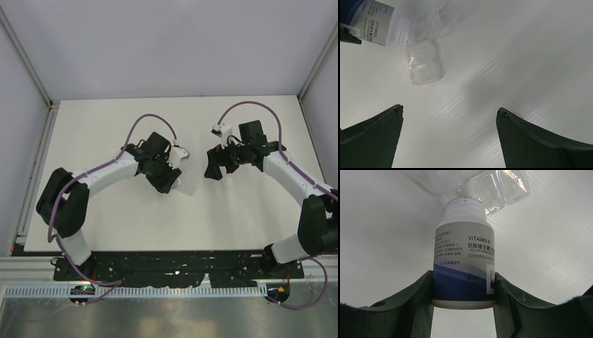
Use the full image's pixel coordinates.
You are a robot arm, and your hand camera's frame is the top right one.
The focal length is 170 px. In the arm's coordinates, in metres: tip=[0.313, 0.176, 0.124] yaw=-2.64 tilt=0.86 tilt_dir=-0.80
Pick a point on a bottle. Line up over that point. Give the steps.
Bottle: pixel (367, 14)
Where the gripper would land: (471, 98)
Gap right in the picture: about -0.104 m
Gap up in the picture: about 0.099 m
Picture right, in the arm's axes = (cos(yaw), sin(yaw)) = (cos(-2.64), sin(-2.64)) = (-0.877, -0.481)
Picture up, in the arm's axes = (-sin(yaw), cos(yaw)) = (0.481, -0.877)
Move = gap right * picture right + gap up * picture up = -0.104 * (-0.877, -0.481) + 0.099 * (0.481, -0.877) = (0.139, -0.037) m
Goal = tip + move = (0.313, 0.176) + (0.139, -0.037) = (0.452, 0.139) m
Distance to move = sqrt(0.139^2 + (-0.037)^2) = 0.144 m
Already lined up (within 0.02 m)? 0.144 >= 0.02, so no
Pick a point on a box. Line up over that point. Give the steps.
Box: pixel (424, 65)
Where the gripper would land: (471, 98)
Gap right in the picture: about -0.072 m
Gap up in the picture: about 0.049 m
Picture right, in the arm's axes = (cos(yaw), sin(yaw)) = (cos(-2.64), sin(-2.64)) = (-0.877, -0.481)
Picture up, in the arm's axes = (-sin(yaw), cos(yaw)) = (0.481, -0.877)
Move = gap right * picture right + gap up * picture up = -0.072 * (-0.877, -0.481) + 0.049 * (0.481, -0.877) = (0.087, -0.008) m
Goal = tip + move = (0.313, 0.176) + (0.087, -0.008) = (0.400, 0.168) m
Distance to move = sqrt(0.087^2 + (-0.008)^2) = 0.087 m
Already lined up (within 0.02 m)? 0.087 >= 0.02, so no
